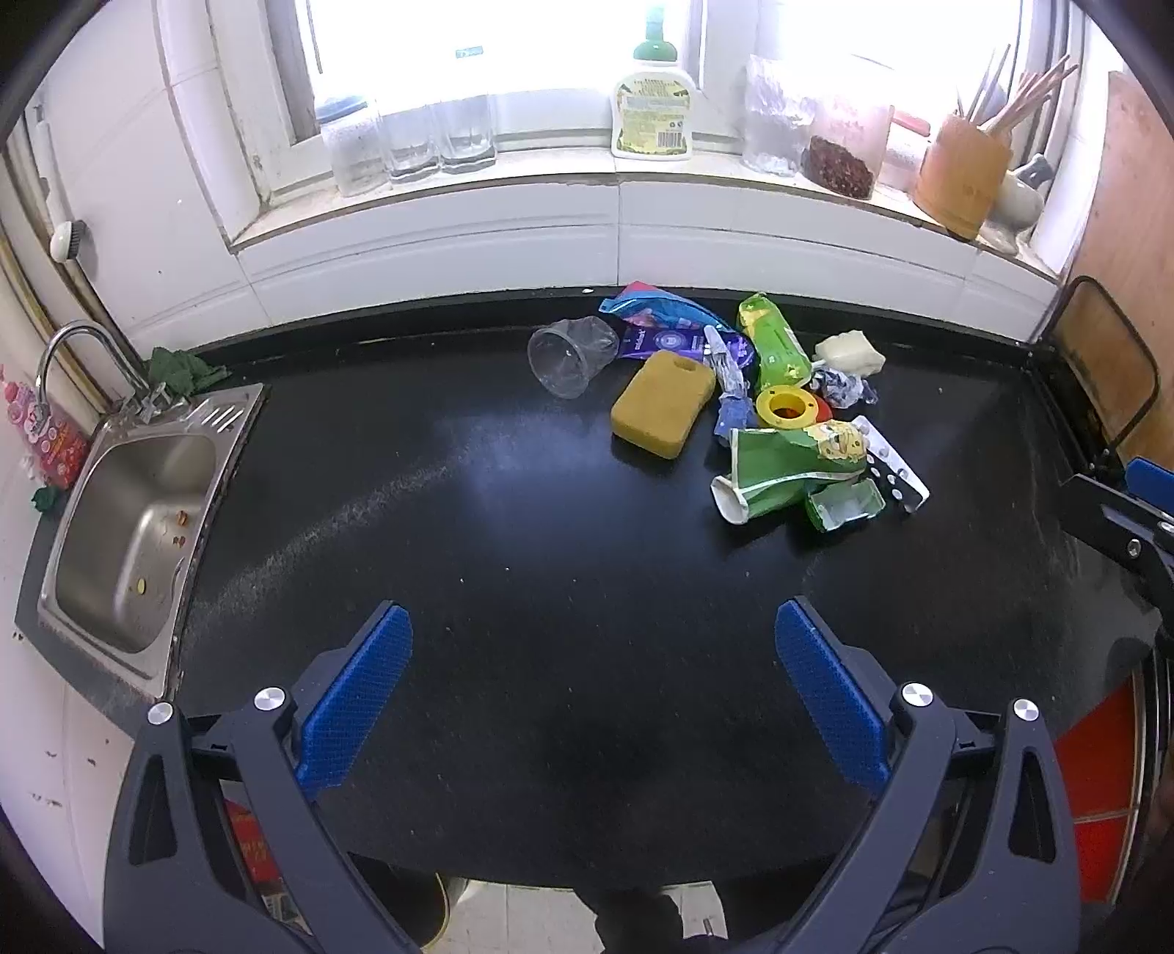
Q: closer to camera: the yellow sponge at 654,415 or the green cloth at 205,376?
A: The yellow sponge is closer to the camera.
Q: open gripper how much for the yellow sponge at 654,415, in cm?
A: I'd say 6.4cm.
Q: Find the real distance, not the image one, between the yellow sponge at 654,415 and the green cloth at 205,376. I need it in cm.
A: Around 61.4cm.
